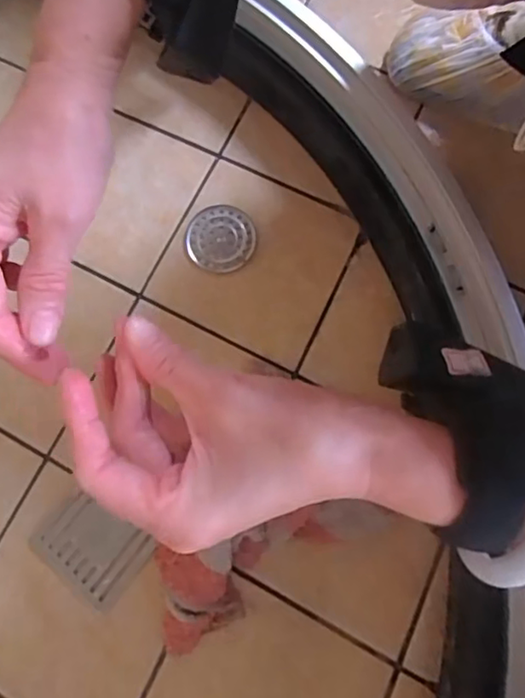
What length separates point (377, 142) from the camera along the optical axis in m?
0.456

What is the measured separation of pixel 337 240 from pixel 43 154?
34.2 centimetres

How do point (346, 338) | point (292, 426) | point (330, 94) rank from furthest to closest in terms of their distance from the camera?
point (346, 338)
point (330, 94)
point (292, 426)

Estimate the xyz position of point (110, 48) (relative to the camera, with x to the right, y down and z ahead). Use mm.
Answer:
(-64, -127, 232)

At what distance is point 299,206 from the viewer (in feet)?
1.739

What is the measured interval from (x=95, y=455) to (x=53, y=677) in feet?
1.026

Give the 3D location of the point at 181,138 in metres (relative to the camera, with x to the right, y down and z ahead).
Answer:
(-0.076, -0.201, 0.537)

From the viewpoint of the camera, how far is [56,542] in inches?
18.97

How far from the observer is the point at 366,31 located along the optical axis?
1.835 ft

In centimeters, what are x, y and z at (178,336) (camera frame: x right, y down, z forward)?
(-7.2, -1.5, 51.6)

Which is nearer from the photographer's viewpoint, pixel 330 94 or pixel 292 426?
pixel 292 426

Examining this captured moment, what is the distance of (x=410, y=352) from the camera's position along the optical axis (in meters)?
0.297

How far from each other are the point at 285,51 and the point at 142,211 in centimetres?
18.7

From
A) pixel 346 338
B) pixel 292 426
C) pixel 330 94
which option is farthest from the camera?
pixel 346 338

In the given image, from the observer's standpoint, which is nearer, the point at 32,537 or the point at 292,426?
the point at 292,426

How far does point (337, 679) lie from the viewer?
0.476m

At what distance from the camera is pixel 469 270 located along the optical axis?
0.435 m

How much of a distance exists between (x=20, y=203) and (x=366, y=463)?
16.8cm

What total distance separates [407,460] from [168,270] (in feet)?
1.074

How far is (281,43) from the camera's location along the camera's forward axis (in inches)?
18.42

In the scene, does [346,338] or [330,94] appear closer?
[330,94]

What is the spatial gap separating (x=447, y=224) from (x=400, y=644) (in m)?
0.301

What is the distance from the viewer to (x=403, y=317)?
0.515m
